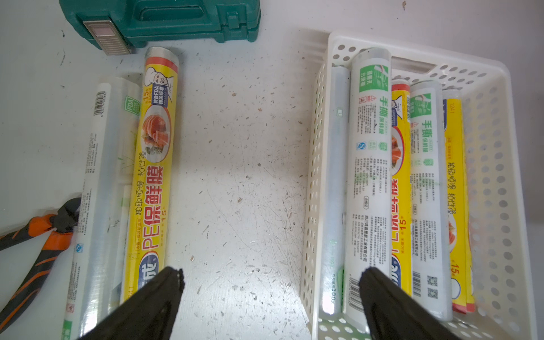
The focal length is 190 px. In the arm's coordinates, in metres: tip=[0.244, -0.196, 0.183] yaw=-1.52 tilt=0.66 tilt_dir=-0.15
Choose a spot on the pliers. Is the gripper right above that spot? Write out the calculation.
Pliers: at (55, 242)
Going straight down, the gripper lands at: (252, 231)
Error right in the image ≈ -0.231 m
Error up in the image ≈ -0.006 m
Image right, in the arm's axes = (cos(yaw), sin(yaw)) = (cos(-1.52), sin(-1.52)) = (0.051, -0.999)
Image up, in the arm's axes = (-sin(yaw), cos(yaw)) = (0.999, 0.051)
Move = error right · image right + error up · image up = -0.231 · (0.051, -0.999) + (-0.006) · (0.999, 0.051) = (-0.018, 0.230) m
New position = tip + move = (0.244, -0.196) + (-0.018, 0.230) = (0.226, 0.034) m
Length of the move = √((-0.018)² + 0.230²) = 0.231 m
Lined up (within 0.02 m)? 0.231 ≥ 0.02, so no
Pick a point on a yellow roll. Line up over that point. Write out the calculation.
Yellow roll: at (153, 162)
Going straight down, the gripper lands at: (252, 231)
Error right in the image ≈ -0.121 m
Error up in the image ≈ 0.081 m
Image right, in the arm's axes = (cos(yaw), sin(yaw)) = (cos(-1.52), sin(-1.52)) = (0.051, -0.999)
Image up, in the arm's axes = (-sin(yaw), cos(yaw)) = (0.999, 0.051)
Move = error right · image right + error up · image up = -0.121 · (0.051, -0.999) + 0.081 · (0.999, 0.051) = (0.075, 0.125) m
New position = tip + move = (0.244, -0.196) + (0.075, 0.125) = (0.319, -0.071) m
Length of the move = √(0.075² + 0.125²) = 0.146 m
Already lined up (within 0.02 m)? 0.146 ≥ 0.02, so no
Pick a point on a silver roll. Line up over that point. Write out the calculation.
Silver roll: at (99, 176)
Going straight down, the gripper lands at: (252, 231)
Error right in the image ≈ -0.172 m
Error up in the image ≈ 0.064 m
Image right, in the arm's axes = (cos(yaw), sin(yaw)) = (cos(-1.52), sin(-1.52)) = (0.051, -0.999)
Image up, in the arm's axes = (-sin(yaw), cos(yaw)) = (0.999, 0.051)
Move = error right · image right + error up · image up = -0.172 · (0.051, -0.999) + 0.064 · (0.999, 0.051) = (0.055, 0.175) m
New position = tip + move = (0.244, -0.196) + (0.055, 0.175) = (0.299, -0.021) m
Length of the move = √(0.055² + 0.175²) = 0.183 m
Already lined up (within 0.02 m)? 0.183 ≥ 0.02, so no
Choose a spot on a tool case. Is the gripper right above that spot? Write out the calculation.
Tool case: at (165, 20)
Going straight down, the gripper lands at: (252, 231)
Error right in the image ≈ -0.133 m
Error up in the image ≈ 0.282 m
Image right, in the arm's axes = (cos(yaw), sin(yaw)) = (cos(-1.52), sin(-1.52)) = (0.051, -0.999)
Image up, in the arm's axes = (-sin(yaw), cos(yaw)) = (0.999, 0.051)
Move = error right · image right + error up · image up = -0.133 · (0.051, -0.999) + 0.282 · (0.999, 0.051) = (0.275, 0.147) m
New position = tip + move = (0.244, -0.196) + (0.275, 0.147) = (0.519, -0.049) m
Length of the move = √(0.275² + 0.147²) = 0.312 m
Lined up (within 0.02 m)? 0.312 ≥ 0.02, so no
